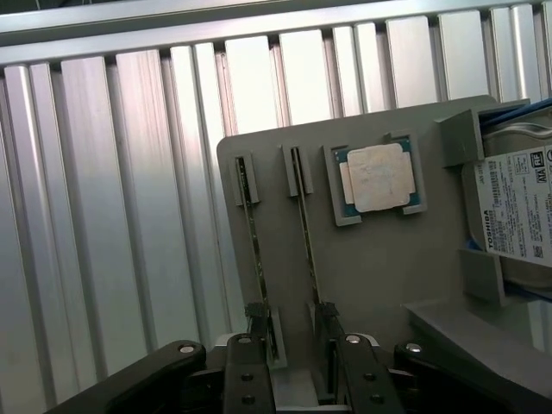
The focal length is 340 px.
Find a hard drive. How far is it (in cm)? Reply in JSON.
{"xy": [517, 211], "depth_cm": 18.9}
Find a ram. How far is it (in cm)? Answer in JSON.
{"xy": [307, 237], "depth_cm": 23.2}
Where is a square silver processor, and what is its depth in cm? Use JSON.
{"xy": [376, 177], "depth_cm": 23.0}
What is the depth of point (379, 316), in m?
0.245
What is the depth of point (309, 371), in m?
0.240
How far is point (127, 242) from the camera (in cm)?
24.9
